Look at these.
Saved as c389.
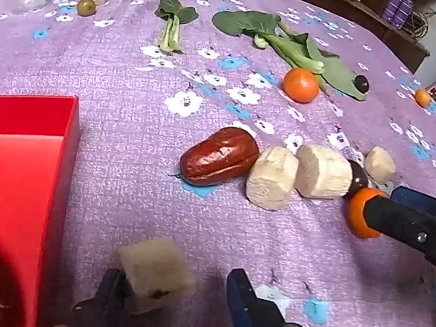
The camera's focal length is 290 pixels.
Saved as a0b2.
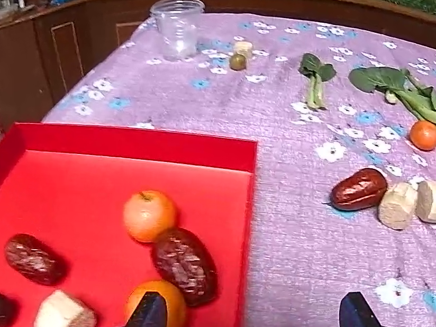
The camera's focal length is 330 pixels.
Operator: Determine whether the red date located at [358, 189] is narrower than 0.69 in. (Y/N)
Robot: N.
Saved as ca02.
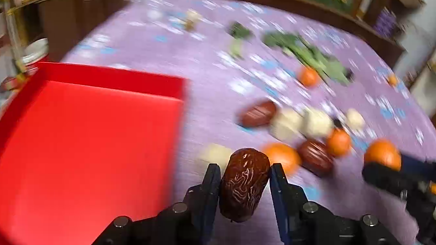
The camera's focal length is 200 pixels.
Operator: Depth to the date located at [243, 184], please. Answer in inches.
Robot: 4.2
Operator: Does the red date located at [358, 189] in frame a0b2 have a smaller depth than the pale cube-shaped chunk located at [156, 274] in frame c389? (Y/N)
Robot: N.
